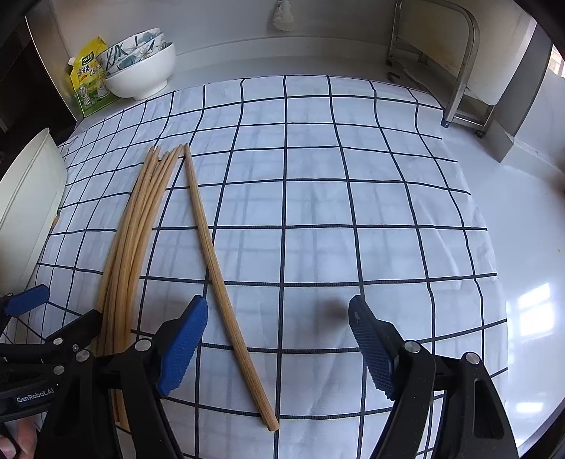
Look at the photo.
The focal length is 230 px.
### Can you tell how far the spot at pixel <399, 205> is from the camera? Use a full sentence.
Relative to the camera, the spot at pixel <399, 205> sits at a depth of 5.9 inches.

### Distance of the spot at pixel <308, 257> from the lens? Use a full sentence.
The distance from the camera to the spot at pixel <308, 257> is 5.4 inches.

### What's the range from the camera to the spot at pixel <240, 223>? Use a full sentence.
Along the camera's viewing axis, the spot at pixel <240, 223> is 6.0 inches out.

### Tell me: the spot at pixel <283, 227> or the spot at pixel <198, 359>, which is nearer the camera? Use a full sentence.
Weighing the spot at pixel <283, 227> against the spot at pixel <198, 359> for camera distance, the nearer is the spot at pixel <198, 359>.

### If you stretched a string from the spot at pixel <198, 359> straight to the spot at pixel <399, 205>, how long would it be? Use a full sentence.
The spot at pixel <198, 359> and the spot at pixel <399, 205> are 6.6 inches apart.

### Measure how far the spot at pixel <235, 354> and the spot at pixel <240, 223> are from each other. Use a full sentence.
As the crow flies, the spot at pixel <235, 354> to the spot at pixel <240, 223> is 3.3 inches.

